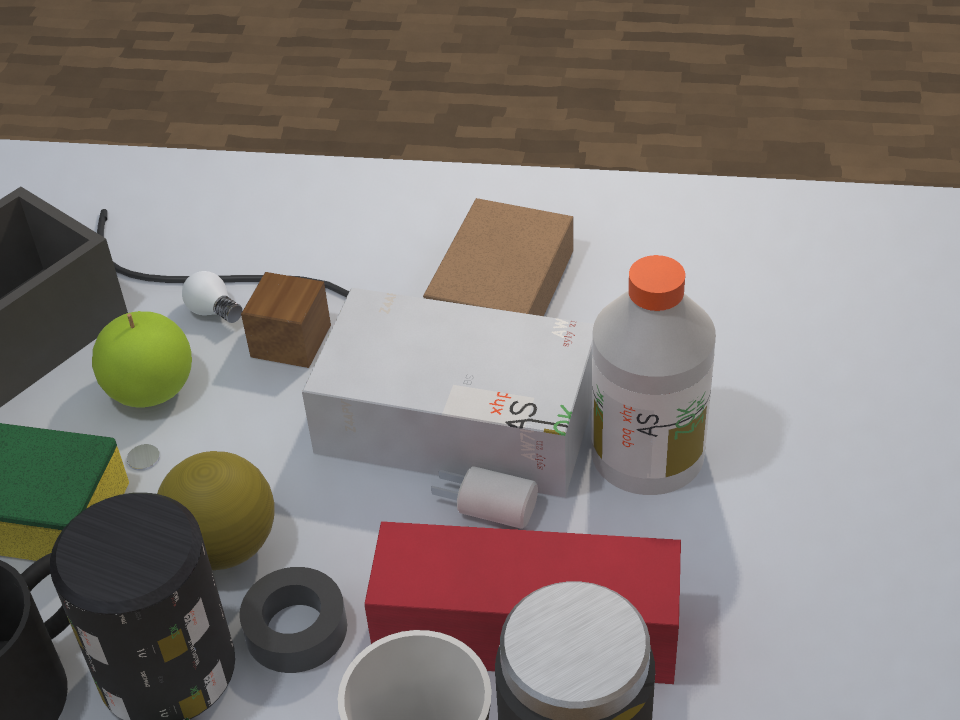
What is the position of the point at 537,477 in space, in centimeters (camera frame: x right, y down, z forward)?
(3.3, 6.8, 87.0)

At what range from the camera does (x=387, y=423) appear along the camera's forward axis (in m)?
0.871

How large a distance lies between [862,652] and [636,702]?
21.8 centimetres

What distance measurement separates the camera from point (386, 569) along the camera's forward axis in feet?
2.557

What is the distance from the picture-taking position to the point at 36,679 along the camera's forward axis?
0.758m

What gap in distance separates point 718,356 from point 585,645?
14.38 inches

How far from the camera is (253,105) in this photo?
235.4 cm

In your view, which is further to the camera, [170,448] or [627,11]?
[627,11]

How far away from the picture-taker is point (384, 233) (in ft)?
3.454

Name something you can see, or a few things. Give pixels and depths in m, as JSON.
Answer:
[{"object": "ball", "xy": [224, 504], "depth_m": 0.809}]

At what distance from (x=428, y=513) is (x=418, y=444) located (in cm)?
4.1

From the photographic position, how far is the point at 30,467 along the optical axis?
85.9 cm

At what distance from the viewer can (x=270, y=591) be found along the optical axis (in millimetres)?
816

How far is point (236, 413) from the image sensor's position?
93.7cm

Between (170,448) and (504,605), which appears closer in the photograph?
(504,605)

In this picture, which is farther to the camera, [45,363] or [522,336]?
[45,363]

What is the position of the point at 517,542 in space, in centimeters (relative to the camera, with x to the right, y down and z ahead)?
(2.0, 9.6, 78.8)

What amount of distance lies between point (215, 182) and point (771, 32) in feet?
5.059
